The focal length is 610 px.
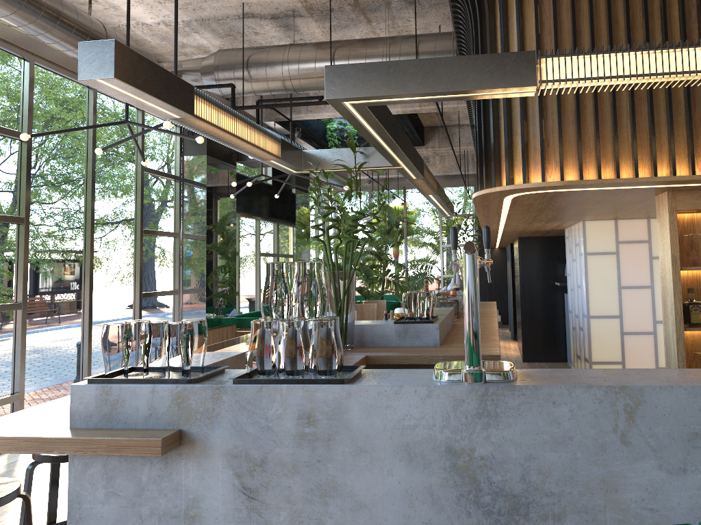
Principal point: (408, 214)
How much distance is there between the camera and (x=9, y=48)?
572 centimetres

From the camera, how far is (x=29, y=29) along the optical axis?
475 centimetres

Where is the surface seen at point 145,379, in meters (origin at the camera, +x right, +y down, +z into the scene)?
(-0.93, 0.59, 2.15)

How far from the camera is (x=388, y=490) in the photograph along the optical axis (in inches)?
78.1

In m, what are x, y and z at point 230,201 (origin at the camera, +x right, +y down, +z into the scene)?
(-2.80, -0.20, 9.55)

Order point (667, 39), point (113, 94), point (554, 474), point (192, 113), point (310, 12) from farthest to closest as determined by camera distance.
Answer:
point (310, 12), point (667, 39), point (192, 113), point (113, 94), point (554, 474)

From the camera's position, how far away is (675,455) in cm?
187

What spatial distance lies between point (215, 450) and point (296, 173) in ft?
8.99

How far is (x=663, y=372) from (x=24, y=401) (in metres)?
6.02

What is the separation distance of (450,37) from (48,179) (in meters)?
4.38

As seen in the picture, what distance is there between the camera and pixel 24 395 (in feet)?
18.9

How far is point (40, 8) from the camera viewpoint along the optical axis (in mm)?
4670

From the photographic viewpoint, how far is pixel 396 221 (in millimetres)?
12980

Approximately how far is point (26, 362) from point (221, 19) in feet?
13.5

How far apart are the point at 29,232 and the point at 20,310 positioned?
0.75m

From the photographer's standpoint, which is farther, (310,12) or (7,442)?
(310,12)

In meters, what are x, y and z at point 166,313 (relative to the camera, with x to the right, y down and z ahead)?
(-3.34, 1.37, 8.39)

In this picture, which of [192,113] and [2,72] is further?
[2,72]

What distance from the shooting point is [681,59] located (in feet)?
7.90

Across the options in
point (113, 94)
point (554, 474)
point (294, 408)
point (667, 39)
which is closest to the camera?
point (554, 474)

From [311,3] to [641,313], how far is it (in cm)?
476

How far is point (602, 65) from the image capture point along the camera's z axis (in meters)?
2.47

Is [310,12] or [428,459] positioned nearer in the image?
[428,459]
